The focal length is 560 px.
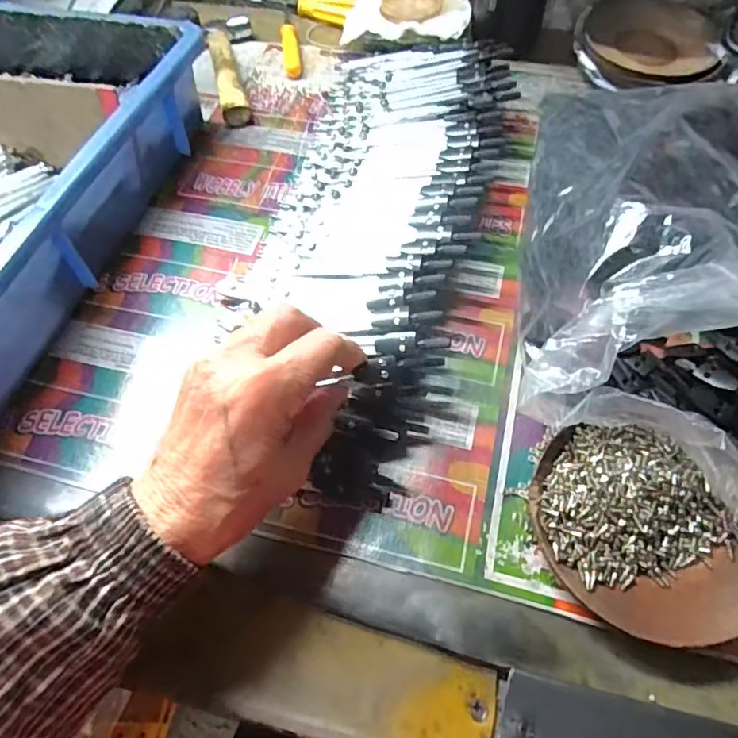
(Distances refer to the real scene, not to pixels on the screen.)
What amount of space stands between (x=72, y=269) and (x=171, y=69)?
6.51 inches

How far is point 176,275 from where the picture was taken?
1.301ft

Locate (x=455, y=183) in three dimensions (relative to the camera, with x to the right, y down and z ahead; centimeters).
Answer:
(5.8, -12.3, 37.1)

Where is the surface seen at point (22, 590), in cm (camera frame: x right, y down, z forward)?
(-12.3, 7.8, 19.8)

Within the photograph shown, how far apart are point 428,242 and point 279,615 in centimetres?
22.6

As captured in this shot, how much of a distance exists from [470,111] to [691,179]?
163 millimetres

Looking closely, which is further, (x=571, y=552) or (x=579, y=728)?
(x=571, y=552)

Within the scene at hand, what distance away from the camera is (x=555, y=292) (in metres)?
0.319

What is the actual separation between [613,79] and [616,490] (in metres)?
0.379

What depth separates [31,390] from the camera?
1.149ft

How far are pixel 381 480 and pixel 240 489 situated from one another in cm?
10.1

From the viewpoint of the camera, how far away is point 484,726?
0.805ft

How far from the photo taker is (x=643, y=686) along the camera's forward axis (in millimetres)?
252

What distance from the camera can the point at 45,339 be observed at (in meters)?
0.352

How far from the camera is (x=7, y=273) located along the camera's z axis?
304 millimetres

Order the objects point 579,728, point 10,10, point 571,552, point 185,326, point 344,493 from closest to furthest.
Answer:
point 579,728 < point 571,552 < point 344,493 < point 185,326 < point 10,10

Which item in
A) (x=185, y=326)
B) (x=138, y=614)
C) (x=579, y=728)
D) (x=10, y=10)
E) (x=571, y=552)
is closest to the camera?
(x=138, y=614)

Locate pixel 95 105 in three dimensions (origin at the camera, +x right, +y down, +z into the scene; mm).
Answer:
(-187, -181, 382)

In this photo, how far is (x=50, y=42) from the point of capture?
1.501ft

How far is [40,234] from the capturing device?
1.050 feet

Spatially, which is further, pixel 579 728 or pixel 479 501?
pixel 479 501

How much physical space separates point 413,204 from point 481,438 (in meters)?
0.158

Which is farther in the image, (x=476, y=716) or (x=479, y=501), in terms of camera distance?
(x=479, y=501)
